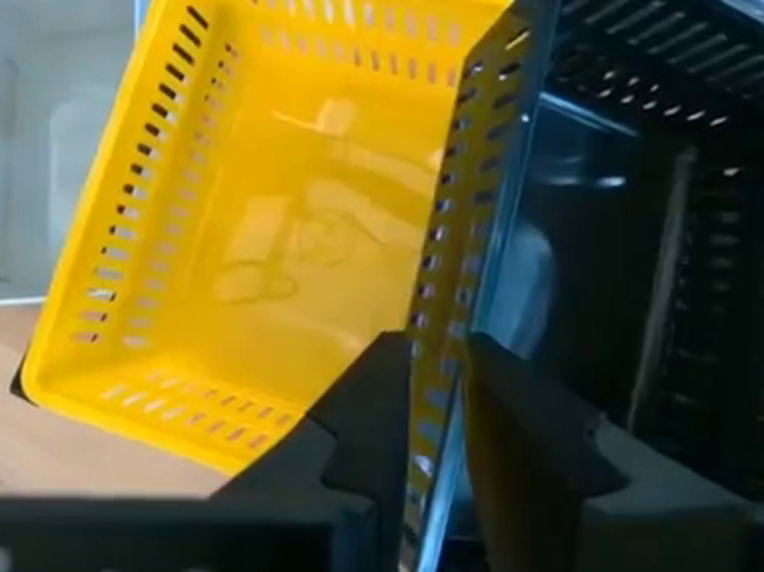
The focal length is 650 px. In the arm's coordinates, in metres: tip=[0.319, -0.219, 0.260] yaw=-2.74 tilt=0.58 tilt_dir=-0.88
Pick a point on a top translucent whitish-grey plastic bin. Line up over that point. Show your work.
Top translucent whitish-grey plastic bin: at (35, 47)
Where the gripper would land: (472, 376)
Error right in the image ~ -0.291 m
Error up in the image ~ 0.220 m
Image right, in the arm's axes = (cos(yaw), sin(yaw)) = (cos(-2.74), sin(-2.74)) = (-0.920, -0.391)
Image up, in the arm's axes = (-sin(yaw), cos(yaw)) = (0.391, -0.920)
Move = error right * image right + error up * image up = -0.291 * (-0.920, -0.391) + 0.220 * (0.391, -0.920) = (0.354, -0.089) m
New position = tip + move = (0.319, -0.219) + (0.354, -0.089) = (0.673, -0.308) m
Length of the move = sqrt(0.354**2 + (-0.089)**2) = 0.365 m
Lined up to begin with (within 0.02 m)? 0.365 >= 0.02, so no
